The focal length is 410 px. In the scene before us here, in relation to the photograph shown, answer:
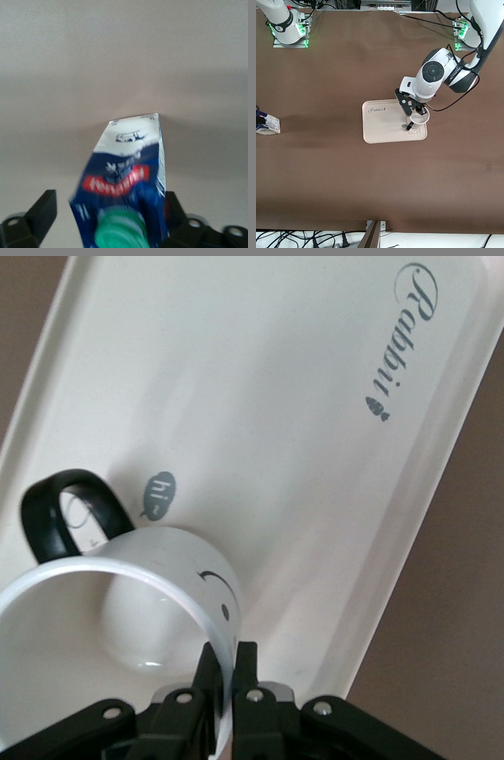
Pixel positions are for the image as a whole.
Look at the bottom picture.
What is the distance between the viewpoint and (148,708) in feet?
0.39

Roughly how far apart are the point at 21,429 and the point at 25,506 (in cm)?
9.8

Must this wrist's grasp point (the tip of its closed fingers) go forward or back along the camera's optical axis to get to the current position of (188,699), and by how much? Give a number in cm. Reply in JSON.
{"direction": "back", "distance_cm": 4.7}

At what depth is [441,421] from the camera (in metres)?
0.23

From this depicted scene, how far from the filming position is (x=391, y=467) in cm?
23.4

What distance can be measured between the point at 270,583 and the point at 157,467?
0.298 feet

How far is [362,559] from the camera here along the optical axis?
0.775ft

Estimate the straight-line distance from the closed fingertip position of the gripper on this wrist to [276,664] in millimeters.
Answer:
81

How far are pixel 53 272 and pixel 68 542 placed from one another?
15.7 centimetres

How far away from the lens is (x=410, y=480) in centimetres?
23.5

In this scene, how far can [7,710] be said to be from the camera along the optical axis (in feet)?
0.46

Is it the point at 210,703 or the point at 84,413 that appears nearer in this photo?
the point at 210,703

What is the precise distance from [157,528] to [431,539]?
6.32 inches

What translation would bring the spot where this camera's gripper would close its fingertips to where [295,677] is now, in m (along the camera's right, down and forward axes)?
(0.034, 0.036, 0.074)

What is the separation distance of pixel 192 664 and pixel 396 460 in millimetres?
162

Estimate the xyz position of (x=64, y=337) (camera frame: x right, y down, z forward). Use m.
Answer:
(-0.098, -0.090, 0.214)

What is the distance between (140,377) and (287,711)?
0.18 meters

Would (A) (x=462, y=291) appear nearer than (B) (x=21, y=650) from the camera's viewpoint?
No

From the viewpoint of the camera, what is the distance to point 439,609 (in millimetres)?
243

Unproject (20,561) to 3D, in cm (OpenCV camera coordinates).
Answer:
(-12.6, 2.9, 22.1)

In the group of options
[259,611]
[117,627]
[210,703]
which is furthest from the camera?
[259,611]

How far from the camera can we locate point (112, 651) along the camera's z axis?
0.21 metres

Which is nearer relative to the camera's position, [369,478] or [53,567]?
[53,567]

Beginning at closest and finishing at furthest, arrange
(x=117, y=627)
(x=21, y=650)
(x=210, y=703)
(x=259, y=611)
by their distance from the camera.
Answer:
(x=210, y=703)
(x=21, y=650)
(x=117, y=627)
(x=259, y=611)

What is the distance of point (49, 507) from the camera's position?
0.455 ft

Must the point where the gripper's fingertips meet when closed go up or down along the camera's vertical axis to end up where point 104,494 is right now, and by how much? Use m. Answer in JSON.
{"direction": "up", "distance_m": 0.069}

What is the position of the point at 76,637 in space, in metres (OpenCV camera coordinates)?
(-0.082, 0.061, 0.189)
